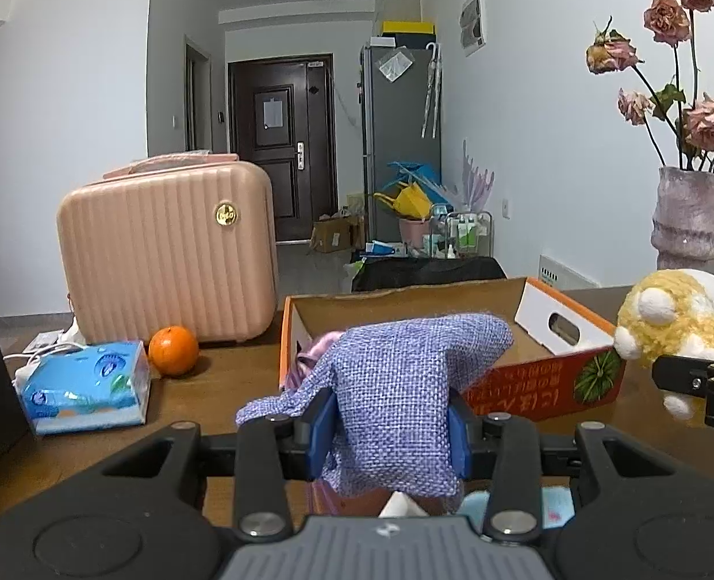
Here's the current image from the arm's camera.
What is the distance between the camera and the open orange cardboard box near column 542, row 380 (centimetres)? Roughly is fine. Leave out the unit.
34
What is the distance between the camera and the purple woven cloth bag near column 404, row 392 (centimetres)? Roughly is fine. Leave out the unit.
13
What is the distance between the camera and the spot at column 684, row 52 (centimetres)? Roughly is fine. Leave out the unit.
65
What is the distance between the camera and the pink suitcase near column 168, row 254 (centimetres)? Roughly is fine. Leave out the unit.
50
